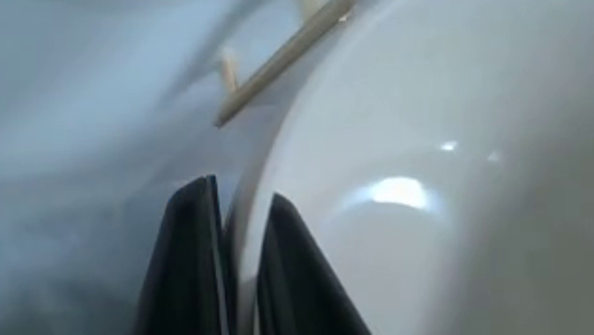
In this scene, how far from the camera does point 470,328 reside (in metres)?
0.186

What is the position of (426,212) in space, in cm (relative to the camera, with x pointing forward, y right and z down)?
(18.4, 3.6, 1.3)

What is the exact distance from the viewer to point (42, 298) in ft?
2.669

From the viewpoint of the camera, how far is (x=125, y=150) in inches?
21.26

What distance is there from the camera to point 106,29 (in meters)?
0.279

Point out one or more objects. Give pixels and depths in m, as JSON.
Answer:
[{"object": "bowl", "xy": [528, 245], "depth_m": 0.189}]

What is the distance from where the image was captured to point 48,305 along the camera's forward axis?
816 millimetres

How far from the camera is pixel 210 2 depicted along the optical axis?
286 millimetres

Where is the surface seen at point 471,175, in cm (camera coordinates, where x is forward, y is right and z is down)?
(18.6, 4.8, 0.3)

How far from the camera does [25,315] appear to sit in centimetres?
80.0

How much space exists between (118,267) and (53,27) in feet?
2.172

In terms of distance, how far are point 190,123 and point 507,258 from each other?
36.4 centimetres

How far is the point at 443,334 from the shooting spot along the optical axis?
18.4cm

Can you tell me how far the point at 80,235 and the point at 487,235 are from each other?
2.491 ft
